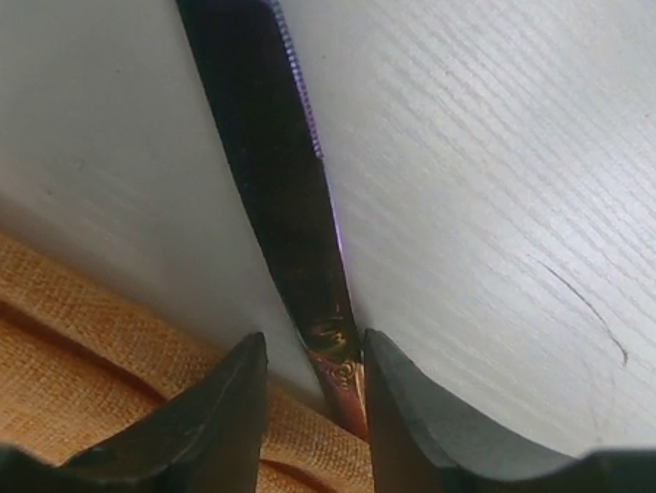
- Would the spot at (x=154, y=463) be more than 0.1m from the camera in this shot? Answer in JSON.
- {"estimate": false}
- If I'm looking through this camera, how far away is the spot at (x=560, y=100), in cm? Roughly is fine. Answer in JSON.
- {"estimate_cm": 13}
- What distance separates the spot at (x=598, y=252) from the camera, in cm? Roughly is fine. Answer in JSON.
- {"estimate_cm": 15}
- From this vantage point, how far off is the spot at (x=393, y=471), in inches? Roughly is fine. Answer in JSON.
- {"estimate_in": 3}
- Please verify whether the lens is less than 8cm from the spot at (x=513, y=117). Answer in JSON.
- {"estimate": false}
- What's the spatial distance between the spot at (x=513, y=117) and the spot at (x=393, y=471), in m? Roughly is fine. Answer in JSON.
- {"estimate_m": 0.08}
